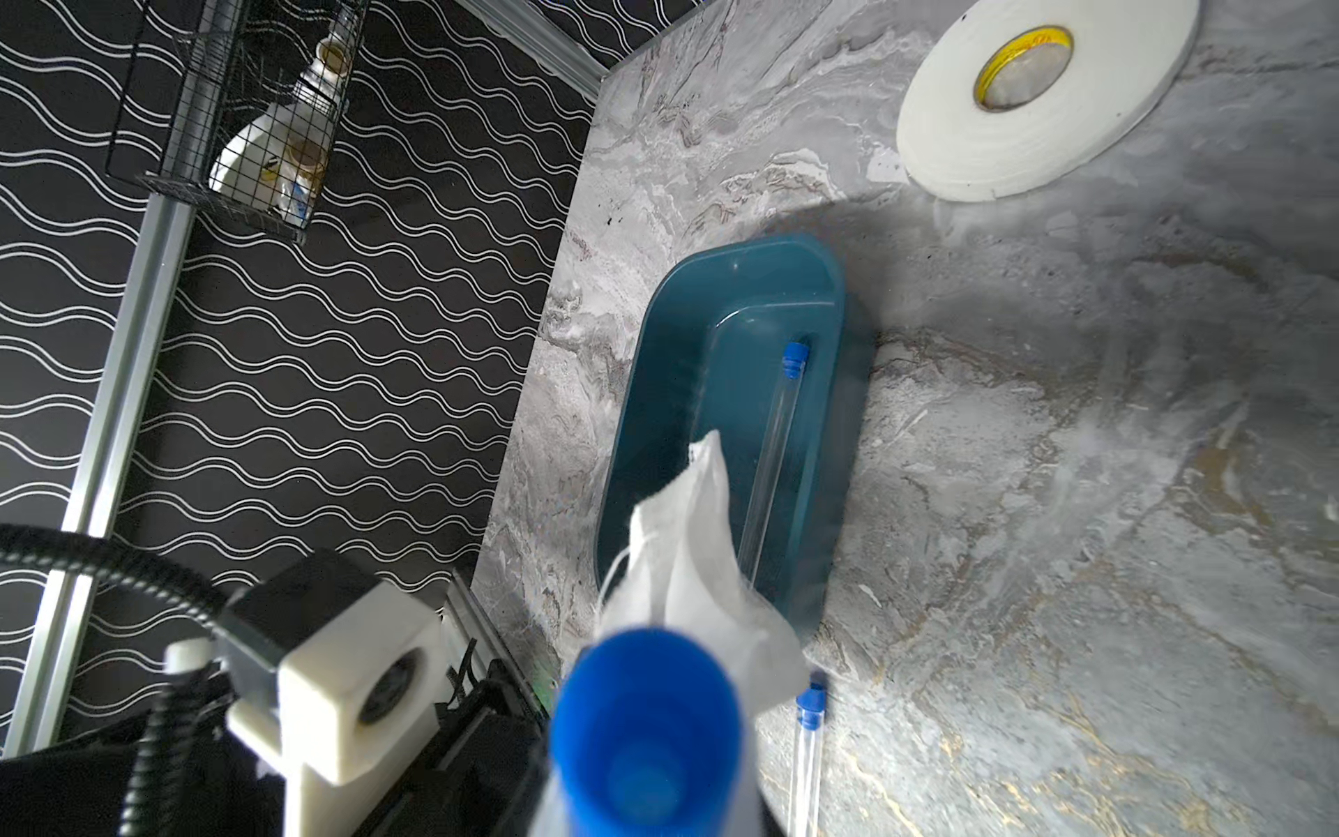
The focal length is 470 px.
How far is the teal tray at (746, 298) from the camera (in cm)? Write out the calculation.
True size ≈ 16.4 cm
Edges: (626, 399), (855, 448)
Apparent size = sqrt((855 - 626)^2 + (448 - 399)^2) = 234 px
Distance = focal length * true size / apparent size = 470 * 16.4 / 234 = 32.9 cm
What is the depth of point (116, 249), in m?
0.45
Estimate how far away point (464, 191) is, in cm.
63.8
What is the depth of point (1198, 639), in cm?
17.0
